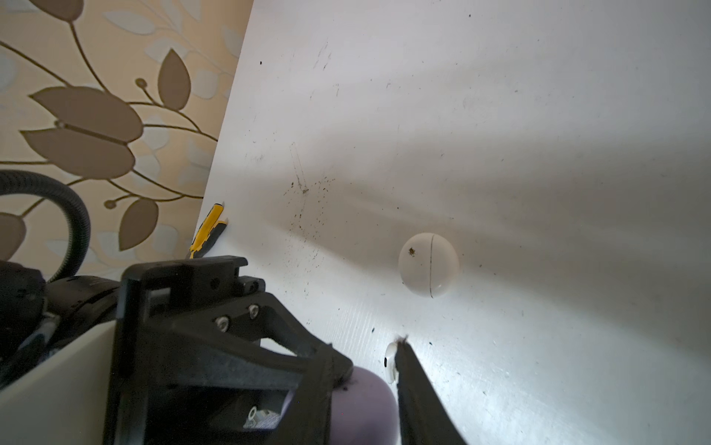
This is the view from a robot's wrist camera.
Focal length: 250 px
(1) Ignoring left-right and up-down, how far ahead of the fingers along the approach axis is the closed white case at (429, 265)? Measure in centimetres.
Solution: 9.5 centimetres along the approach axis.
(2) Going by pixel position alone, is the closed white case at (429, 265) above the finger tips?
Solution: Yep.
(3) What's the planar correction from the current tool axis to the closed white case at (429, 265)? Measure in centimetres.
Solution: The gripper should go 5.2 centimetres to the right and 3.2 centimetres down.
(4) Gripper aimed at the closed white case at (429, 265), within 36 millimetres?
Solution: nope
